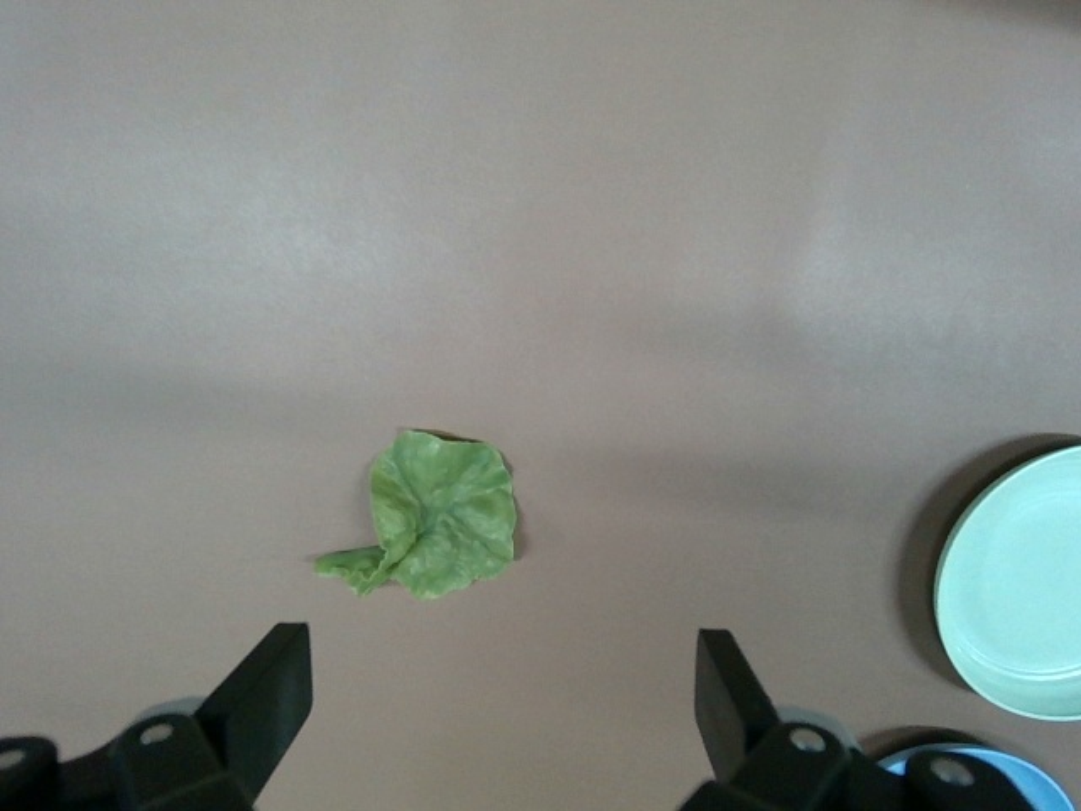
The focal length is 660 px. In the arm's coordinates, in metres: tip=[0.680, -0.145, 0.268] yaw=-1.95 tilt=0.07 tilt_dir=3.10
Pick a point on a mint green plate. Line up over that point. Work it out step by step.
Mint green plate: at (1007, 583)
Where the gripper would land: (520, 443)
Offset right in the image ≈ 0.333 m
Offset up in the image ≈ -0.104 m
Image right, in the arm's axes = (cos(yaw), sin(yaw)) = (cos(-1.95), sin(-1.95)) = (-0.370, -0.929)
Image up, in the arm's axes = (-sin(yaw), cos(yaw)) = (0.929, -0.370)
Move = offset right × image right + offset up × image up = 0.333 × (-0.370, -0.929) + (-0.104) × (0.929, -0.370) = (-0.220, -0.271) m
Goal = tip + move = (0.680, -0.145) + (-0.220, -0.271) = (0.460, -0.416) m
Distance to move = √((-0.220)² + (-0.271)²) = 0.349 m
Already lined up (within 0.02 m)? 0.349 ≥ 0.02, so no
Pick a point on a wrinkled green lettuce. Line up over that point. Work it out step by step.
Wrinkled green lettuce: at (445, 516)
Where the gripper would land: (520, 443)
Offset right in the image ≈ -0.050 m
Offset up in the image ≈ -0.047 m
Image right, in the arm's axes = (cos(yaw), sin(yaw)) = (cos(-1.95), sin(-1.95)) = (-0.370, -0.929)
Image up, in the arm's axes = (-sin(yaw), cos(yaw)) = (0.929, -0.370)
Move = offset right × image right + offset up × image up = -0.050 × (-0.370, -0.929) + (-0.047) × (0.929, -0.370) = (-0.025, 0.064) m
Goal = tip + move = (0.680, -0.145) + (-0.025, 0.064) = (0.655, -0.081) m
Distance to move = √((-0.025)² + 0.064²) = 0.069 m
Already lined up (within 0.02 m)? 0.069 ≥ 0.02, so no
